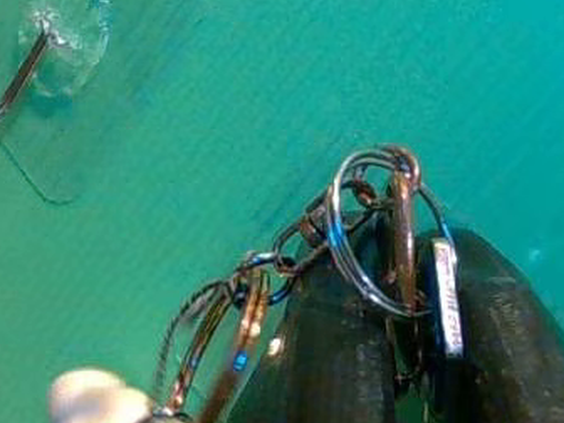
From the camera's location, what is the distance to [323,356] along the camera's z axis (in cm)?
6.9

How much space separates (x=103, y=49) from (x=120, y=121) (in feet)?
0.058

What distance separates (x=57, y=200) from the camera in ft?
0.520

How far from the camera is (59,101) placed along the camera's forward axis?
0.160 m

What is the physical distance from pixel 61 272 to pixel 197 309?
39 mm

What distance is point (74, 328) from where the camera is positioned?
152 millimetres

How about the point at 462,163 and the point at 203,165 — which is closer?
the point at 462,163

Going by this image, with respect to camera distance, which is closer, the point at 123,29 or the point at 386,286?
the point at 386,286

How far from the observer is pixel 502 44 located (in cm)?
10.9

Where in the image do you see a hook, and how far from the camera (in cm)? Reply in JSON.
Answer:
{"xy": [19, 78], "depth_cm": 16.5}

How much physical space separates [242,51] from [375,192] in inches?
1.86

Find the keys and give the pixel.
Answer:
(385, 252)

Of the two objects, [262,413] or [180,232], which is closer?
[262,413]

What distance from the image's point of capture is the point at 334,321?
7.4 cm

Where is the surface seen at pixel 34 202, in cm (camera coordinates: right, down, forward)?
(-5.7, -0.2, 16.2)

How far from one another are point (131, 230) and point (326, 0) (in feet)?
0.205

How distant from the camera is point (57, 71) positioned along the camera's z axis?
0.161 meters

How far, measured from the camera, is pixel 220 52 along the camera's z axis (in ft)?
0.456

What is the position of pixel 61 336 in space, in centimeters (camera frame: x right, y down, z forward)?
(-4.8, 2.7, 15.4)
